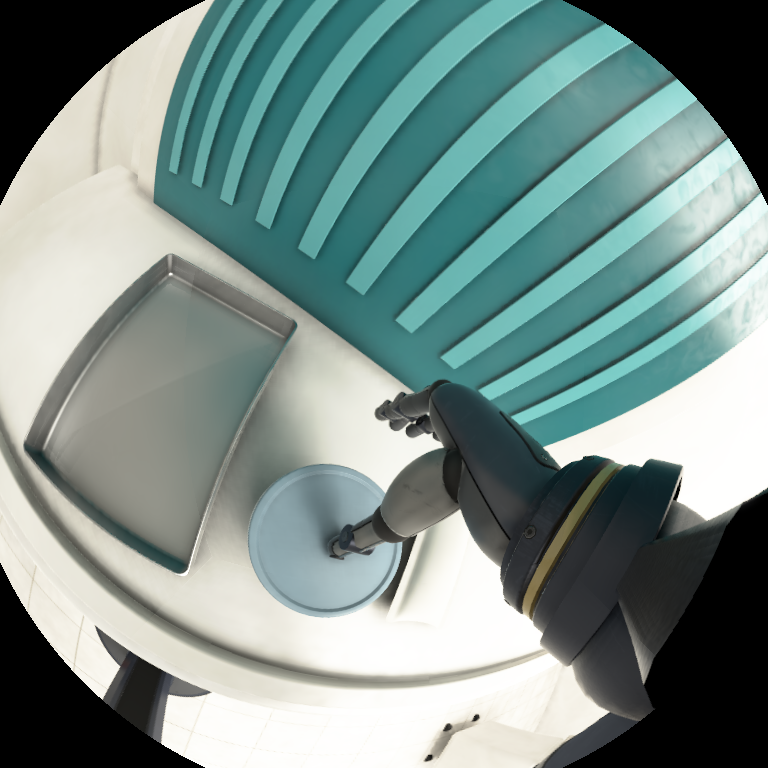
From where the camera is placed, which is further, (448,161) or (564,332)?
(564,332)

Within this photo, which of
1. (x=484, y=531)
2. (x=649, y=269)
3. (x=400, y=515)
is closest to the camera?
(x=484, y=531)

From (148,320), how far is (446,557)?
470 mm

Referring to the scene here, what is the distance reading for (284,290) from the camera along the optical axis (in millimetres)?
340

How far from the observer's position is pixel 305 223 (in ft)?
0.832

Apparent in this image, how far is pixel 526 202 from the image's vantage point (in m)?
0.164

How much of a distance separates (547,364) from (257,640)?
461mm

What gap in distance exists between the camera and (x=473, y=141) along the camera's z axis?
13.9cm

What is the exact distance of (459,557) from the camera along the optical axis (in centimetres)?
26.8

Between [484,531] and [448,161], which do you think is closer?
[484,531]

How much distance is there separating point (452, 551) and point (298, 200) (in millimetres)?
464

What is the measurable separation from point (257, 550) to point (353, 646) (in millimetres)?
217

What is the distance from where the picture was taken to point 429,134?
149 mm

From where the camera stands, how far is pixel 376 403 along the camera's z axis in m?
0.358

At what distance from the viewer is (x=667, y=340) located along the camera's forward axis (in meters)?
0.171

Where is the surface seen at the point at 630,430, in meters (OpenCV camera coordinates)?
(0.442, 0.083, 0.300)

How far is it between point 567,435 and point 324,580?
0.425 metres

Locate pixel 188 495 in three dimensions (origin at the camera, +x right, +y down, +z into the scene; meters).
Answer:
(-0.188, 0.107, 0.179)

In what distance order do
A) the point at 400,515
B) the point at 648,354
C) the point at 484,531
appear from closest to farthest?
the point at 484,531, the point at 400,515, the point at 648,354

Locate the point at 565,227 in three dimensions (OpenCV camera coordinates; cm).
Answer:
(17.3, -14.9, 16.7)

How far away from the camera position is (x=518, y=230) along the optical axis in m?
0.186

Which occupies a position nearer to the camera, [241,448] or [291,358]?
[241,448]

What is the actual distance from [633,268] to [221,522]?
0.492 meters
